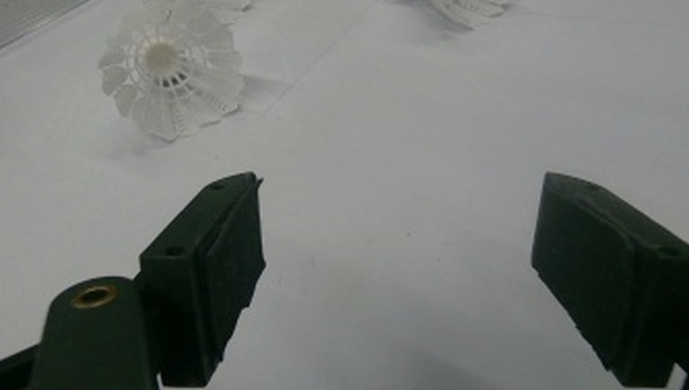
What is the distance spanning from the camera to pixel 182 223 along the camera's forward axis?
0.08m

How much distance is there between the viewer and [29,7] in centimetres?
39.2

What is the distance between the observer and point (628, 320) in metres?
0.07

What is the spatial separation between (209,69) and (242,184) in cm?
15.1

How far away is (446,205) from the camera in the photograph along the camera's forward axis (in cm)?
16.9

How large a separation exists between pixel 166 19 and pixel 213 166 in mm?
71

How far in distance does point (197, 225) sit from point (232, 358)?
80 mm

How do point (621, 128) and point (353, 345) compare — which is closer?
point (353, 345)

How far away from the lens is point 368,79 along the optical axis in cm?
23.5

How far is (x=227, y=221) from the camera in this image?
0.262 feet

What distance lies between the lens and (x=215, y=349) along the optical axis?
0.243 ft

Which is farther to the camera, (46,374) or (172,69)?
(172,69)

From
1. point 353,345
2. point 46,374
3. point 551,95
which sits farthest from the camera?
point 551,95

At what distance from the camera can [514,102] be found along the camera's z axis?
0.672ft

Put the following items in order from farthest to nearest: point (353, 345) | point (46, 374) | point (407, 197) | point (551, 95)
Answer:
point (551, 95)
point (407, 197)
point (353, 345)
point (46, 374)

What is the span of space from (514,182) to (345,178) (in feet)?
0.22

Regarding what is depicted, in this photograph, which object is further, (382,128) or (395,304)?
(382,128)

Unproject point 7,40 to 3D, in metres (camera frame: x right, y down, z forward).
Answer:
(-0.256, -0.118, 0.348)

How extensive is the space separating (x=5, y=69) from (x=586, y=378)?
383 mm

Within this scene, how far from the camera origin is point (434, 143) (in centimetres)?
19.4

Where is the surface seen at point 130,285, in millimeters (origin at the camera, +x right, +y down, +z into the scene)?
(-32, 14, 68)

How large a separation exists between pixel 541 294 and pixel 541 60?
0.447 feet

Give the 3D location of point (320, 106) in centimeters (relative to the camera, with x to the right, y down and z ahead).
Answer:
(-1.2, -4.5, 22.5)
